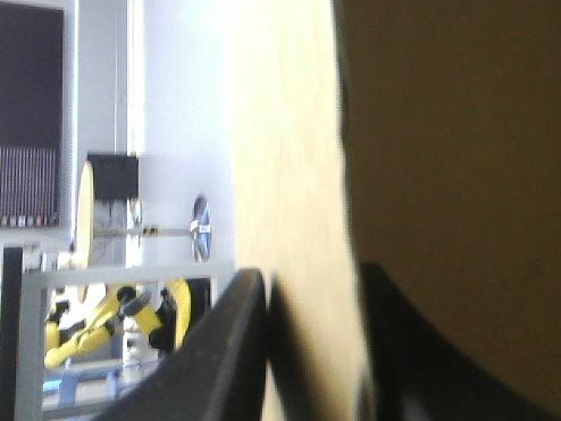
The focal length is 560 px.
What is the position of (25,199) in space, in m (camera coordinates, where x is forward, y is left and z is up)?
(3.358, 1.475, 0.073)

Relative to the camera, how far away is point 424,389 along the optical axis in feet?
0.242

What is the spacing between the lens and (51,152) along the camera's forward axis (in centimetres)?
338.0

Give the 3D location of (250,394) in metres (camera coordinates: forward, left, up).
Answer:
(0.093, 0.005, -0.029)

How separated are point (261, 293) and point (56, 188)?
3551 millimetres

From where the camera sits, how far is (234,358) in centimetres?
8.5

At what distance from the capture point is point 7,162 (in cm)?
330.4

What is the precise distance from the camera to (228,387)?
0.078 meters

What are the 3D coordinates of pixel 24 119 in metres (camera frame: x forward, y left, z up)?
(3.322, 1.485, 0.534)

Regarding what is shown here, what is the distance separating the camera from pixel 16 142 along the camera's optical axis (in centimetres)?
332.9

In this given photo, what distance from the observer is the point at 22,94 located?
329.3 centimetres

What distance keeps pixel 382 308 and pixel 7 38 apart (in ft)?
11.898

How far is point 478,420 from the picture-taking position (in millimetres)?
66

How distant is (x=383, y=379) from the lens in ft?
0.280

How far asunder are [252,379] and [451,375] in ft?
0.110
